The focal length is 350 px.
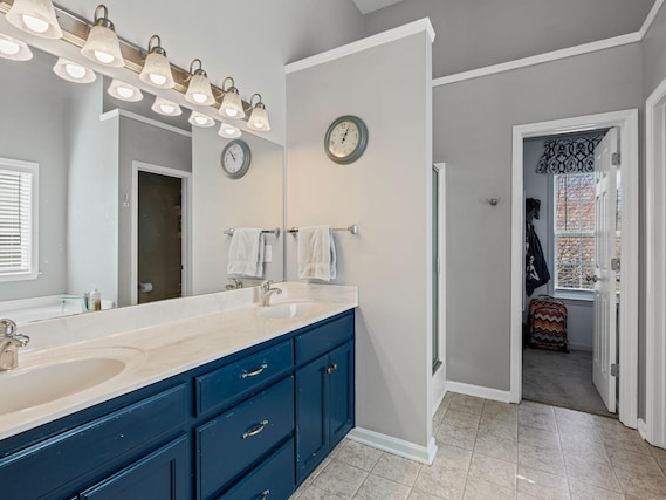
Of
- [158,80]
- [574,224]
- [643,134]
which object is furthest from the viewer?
[574,224]

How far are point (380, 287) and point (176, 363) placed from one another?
4.24 ft

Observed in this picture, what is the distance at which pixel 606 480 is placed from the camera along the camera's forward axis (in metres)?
1.83

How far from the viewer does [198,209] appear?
1.90m

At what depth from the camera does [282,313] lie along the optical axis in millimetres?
2120

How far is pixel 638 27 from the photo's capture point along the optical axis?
8.68ft

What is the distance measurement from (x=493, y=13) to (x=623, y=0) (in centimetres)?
92

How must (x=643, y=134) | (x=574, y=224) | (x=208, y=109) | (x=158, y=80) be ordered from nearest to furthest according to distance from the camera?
1. (x=158, y=80)
2. (x=208, y=109)
3. (x=643, y=134)
4. (x=574, y=224)

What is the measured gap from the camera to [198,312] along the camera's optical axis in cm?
186

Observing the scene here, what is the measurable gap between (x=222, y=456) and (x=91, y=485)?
0.45m

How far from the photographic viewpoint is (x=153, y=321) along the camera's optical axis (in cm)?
164

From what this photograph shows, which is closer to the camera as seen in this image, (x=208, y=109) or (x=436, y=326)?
(x=208, y=109)

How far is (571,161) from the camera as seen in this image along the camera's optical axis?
13.2ft

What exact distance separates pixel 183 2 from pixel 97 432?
6.19 feet

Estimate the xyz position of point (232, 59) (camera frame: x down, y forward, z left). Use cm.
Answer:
(-110, 204, 58)

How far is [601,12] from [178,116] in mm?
3248

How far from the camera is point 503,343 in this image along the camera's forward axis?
274 cm

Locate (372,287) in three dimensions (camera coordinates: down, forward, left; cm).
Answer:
(23, 216, -25)

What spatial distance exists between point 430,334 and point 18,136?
2087 millimetres

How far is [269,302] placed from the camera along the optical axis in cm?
224

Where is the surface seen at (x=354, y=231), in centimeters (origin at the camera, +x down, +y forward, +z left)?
(-12, 217, -13)

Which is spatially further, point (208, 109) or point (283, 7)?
point (283, 7)
